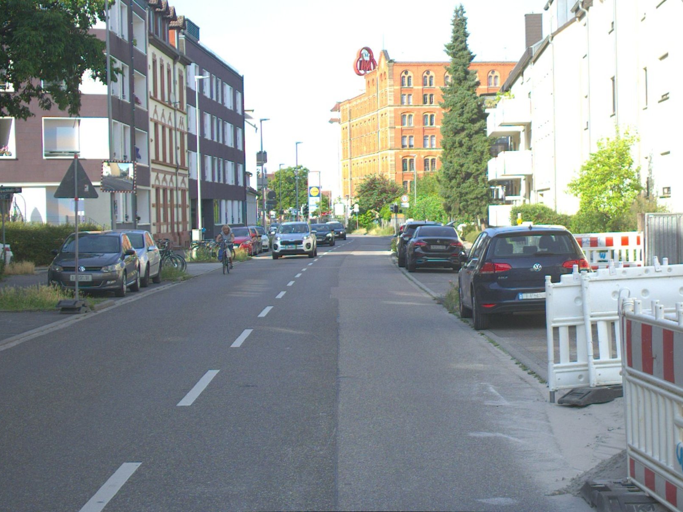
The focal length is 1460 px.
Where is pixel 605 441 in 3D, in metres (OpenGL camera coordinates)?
(1.83, -1.28, -10.13)

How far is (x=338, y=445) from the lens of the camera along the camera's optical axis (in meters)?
10.2

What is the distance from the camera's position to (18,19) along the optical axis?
154 feet

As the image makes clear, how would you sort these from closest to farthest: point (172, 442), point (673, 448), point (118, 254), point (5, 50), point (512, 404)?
point (673, 448), point (172, 442), point (512, 404), point (118, 254), point (5, 50)

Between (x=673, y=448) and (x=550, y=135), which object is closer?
(x=673, y=448)

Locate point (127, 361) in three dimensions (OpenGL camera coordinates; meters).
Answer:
(-2.45, -1.20, -16.78)

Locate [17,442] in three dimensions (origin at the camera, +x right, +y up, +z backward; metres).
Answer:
(-2.33, -1.33, -10.56)

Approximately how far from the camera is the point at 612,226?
46051 millimetres

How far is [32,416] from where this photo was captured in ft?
39.2

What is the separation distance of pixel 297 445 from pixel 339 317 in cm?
1333

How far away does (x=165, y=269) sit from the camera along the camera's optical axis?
3873 centimetres

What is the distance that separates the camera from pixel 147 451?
9.96 meters

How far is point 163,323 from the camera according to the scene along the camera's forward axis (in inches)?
901

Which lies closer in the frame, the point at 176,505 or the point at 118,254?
the point at 176,505

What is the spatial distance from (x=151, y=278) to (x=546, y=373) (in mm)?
21465

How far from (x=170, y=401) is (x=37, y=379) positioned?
9.04 ft

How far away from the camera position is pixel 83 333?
2125cm

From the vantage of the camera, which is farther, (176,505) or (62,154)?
(62,154)

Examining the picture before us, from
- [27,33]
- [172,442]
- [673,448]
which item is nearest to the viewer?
[673,448]

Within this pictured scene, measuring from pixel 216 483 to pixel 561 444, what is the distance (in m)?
2.71

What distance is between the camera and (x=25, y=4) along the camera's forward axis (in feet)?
151

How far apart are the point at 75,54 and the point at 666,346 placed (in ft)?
140

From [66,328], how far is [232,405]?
35.1 feet
